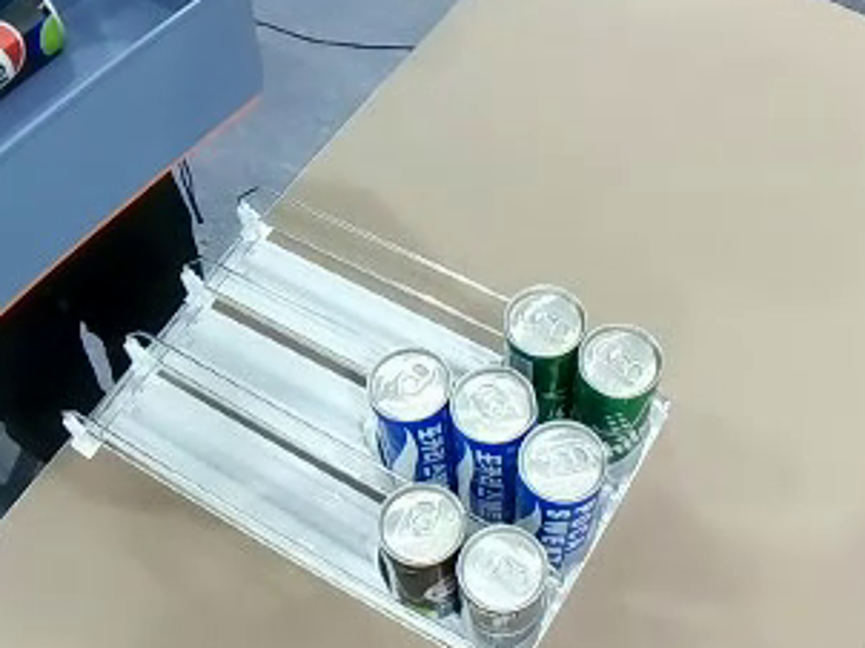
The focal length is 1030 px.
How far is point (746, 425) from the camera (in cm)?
72.7
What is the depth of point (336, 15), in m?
2.287
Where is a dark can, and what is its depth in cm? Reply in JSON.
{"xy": [15, 38], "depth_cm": 59.2}
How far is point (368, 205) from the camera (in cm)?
86.3
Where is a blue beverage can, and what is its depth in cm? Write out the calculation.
Pixel: (408, 385)
Opposite edges: (377, 424), (449, 416)
Span in pixels = √((449 − 377)² + (424 − 416)²) = 72 px
Actual span ≈ 4.3 cm
Distance = focal length × actual span / span in pixels = 1030 × 4.3 / 72 = 61.5 cm
